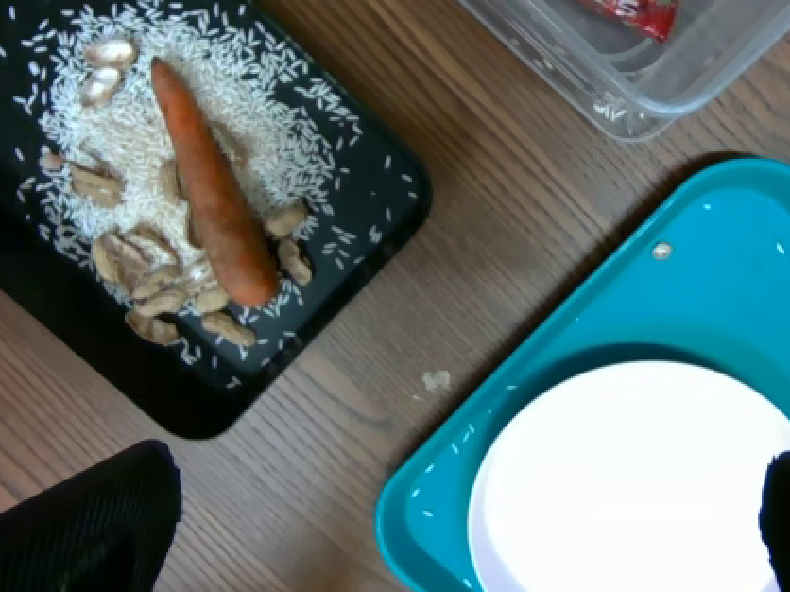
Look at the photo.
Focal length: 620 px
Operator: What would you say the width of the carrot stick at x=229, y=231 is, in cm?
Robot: around 2.3 cm
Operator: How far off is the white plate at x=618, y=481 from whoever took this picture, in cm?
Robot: around 33.3 cm
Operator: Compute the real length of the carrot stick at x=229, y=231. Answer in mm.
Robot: around 134 mm
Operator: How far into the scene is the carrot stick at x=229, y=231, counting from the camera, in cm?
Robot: around 29.9 cm
